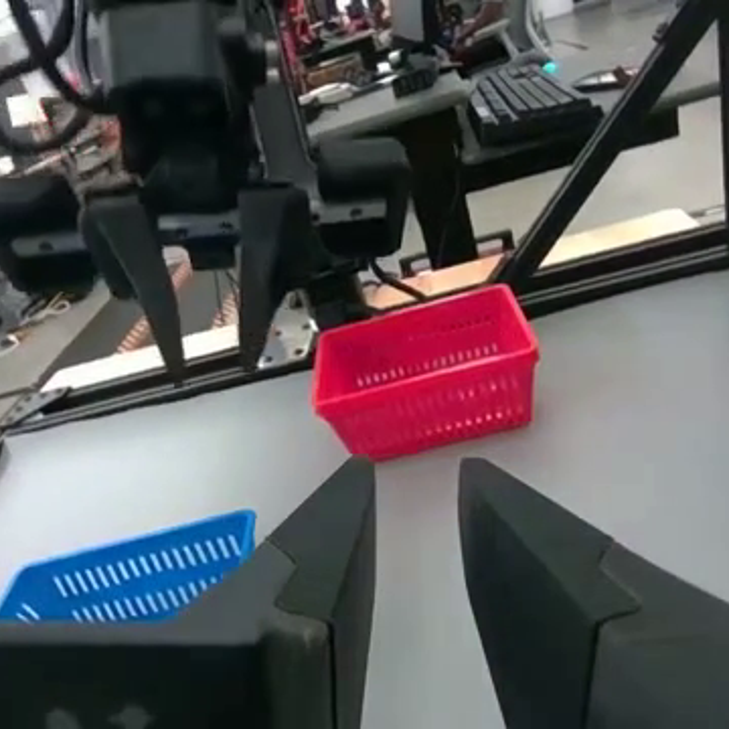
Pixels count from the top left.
Prompt: In this photo, with respect to the blue basket at (130, 580), does the red basket at (422, 385) appear left or right? Format: JSON
Response: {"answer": "right"}

Prompt: Compared to the red basket at (422, 385), is the blue basket at (130, 580) down or up on screen? Format: JSON
Response: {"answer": "down"}

Prompt: Would moving the gripper ahead by 7 in carry its fingertips past the red basket at (422, 385)? Format: JSON
Response: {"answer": false}

